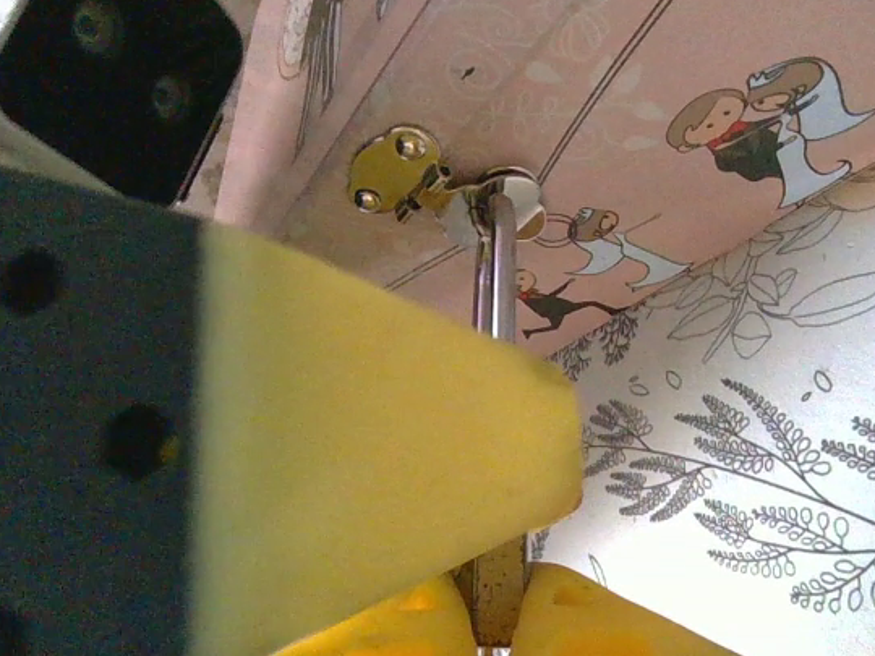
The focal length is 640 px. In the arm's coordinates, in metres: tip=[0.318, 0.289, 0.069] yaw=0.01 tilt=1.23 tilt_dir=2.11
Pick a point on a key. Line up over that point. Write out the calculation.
Key: pixel (493, 608)
Going straight down, the gripper lands at: (721, 625)
Error right in the image: about 0.013 m, ignoring height (the point only appears left of the landing spot because of the viewpoint)
Error up in the image: about -0.003 m
Image right, in the arm's axes = (cos(yaw), sin(yaw)) = (cos(0.01), sin(0.01)) = (1.000, 0.010)
Image up, in the arm's axes = (-sin(yaw), cos(yaw)) = (-0.010, 1.000)
Move = error right * image right + error up * image up = 0.013 * (1.000, 0.010) + (-0.003) * (-0.010, 1.000) = (0.013, -0.003) m
Target = tip + move = (0.318, 0.289) + (0.013, -0.003) = (0.331, 0.286) m
Length of the move = sqrt(0.013^2 + (-0.003)^2) = 0.013 m
Lined up before the move (within 0.02 m)? 0.013 < 0.02, so yes
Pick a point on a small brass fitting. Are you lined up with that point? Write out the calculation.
Small brass fitting: pixel (394, 167)
Going straight down, the gripper lands at: (721, 625)
Error right in the image: about 0.007 m, ignoring height (the point only appears left of the landing spot because of the viewpoint)
Error up in the image: about 0.071 m
Image right, in the arm's axes = (cos(yaw), sin(yaw)) = (cos(0.01), sin(0.01)) = (1.000, 0.010)
Image up, in the arm's axes = (-sin(yaw), cos(yaw)) = (-0.010, 1.000)
Move = error right * image right + error up * image up = 0.007 * (1.000, 0.010) + 0.071 * (-0.010, 1.000) = (0.006, 0.071) m
Target = tip + move = (0.318, 0.289) + (0.006, 0.071) = (0.324, 0.360) m
Length of the move = sqrt(0.006^2 + 0.071^2) = 0.071 m
Lined up (within 0.02 m)? 0.071 >= 0.02, so no
